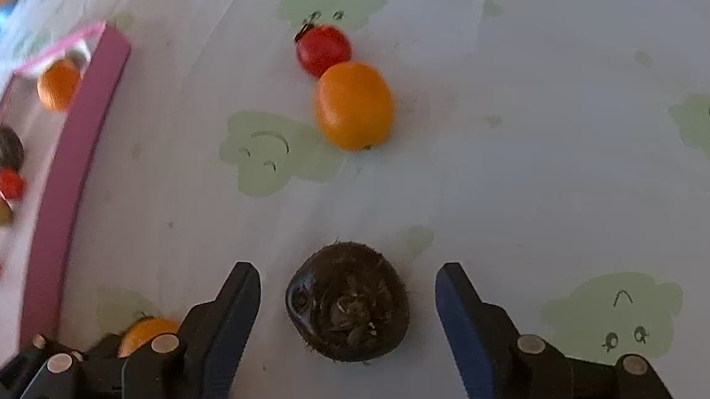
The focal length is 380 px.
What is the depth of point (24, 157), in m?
0.243
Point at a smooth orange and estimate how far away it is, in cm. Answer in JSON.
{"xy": [59, 82], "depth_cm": 21.6}
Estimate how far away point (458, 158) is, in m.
0.158
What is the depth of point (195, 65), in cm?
22.2
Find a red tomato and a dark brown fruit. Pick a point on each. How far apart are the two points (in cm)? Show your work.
Red tomato: at (322, 45), depth ≈ 17.7 cm
Dark brown fruit: at (346, 298), depth ≈ 12.4 cm
Offset in the image plane ≈ 10.5 cm
Depth offset = 17.7 − 12.4 = 5.3 cm
Straight-line distance = √(offset in the image plane² + depth offset²) = √(10.5² + 5.3²) = 11.8 cm
